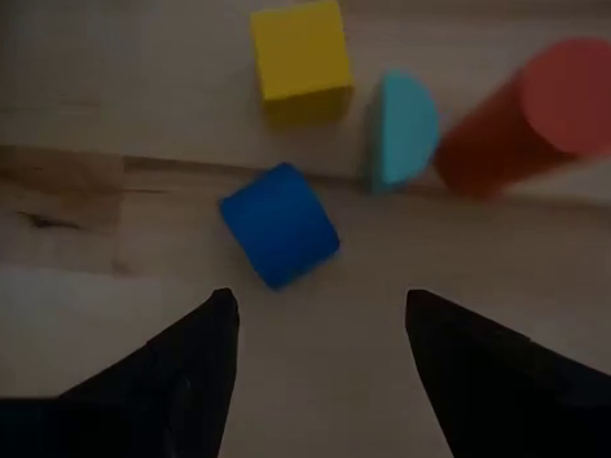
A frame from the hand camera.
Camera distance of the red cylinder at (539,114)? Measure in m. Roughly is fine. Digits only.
0.10
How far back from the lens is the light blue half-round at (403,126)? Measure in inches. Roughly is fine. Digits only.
5
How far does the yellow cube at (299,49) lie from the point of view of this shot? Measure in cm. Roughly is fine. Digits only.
13
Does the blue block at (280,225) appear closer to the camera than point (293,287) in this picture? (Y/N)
Y.
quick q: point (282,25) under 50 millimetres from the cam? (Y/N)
N.
